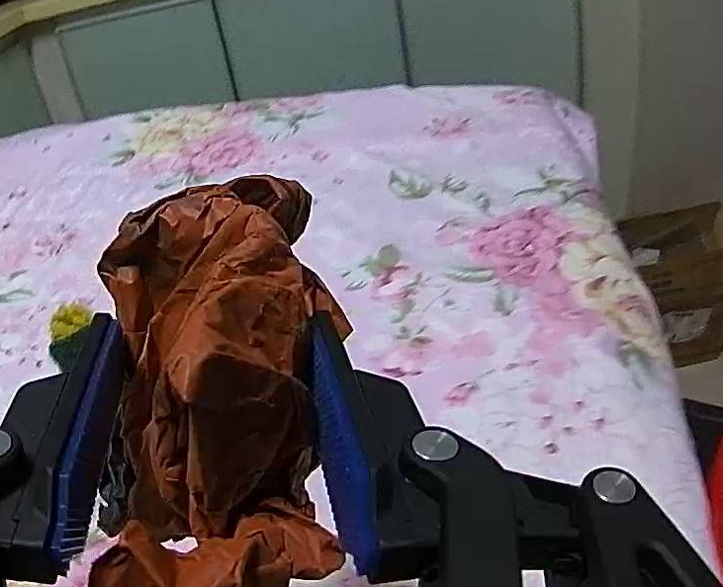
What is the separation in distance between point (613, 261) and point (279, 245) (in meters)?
0.303

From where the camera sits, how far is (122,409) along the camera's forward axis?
110 millimetres

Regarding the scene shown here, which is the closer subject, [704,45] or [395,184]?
[395,184]

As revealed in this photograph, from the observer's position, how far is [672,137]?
98.8cm

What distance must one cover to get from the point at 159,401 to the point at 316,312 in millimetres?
34

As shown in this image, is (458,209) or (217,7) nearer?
(458,209)

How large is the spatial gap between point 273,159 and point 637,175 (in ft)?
2.643

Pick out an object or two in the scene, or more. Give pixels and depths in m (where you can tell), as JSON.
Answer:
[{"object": "cardboard box", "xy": [703, 277], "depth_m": 0.991}, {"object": "crumpled brown wrapper", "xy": [219, 385], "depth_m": 0.094}, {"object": "yellow-green scrubber", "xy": [70, 326]}]

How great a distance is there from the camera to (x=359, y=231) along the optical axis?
0.414 metres

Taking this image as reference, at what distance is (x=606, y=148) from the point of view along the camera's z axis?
45.00 inches

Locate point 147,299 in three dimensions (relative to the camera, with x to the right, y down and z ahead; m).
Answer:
(-0.043, 0.002, 0.119)

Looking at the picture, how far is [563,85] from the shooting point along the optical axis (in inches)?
47.37

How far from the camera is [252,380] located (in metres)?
0.098

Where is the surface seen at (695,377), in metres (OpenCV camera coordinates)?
(0.680, 0.194, 1.087)

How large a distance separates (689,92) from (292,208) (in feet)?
3.436

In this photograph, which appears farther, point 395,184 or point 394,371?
point 395,184

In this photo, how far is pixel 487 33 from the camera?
112.6 centimetres

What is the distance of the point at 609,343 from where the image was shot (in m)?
0.303
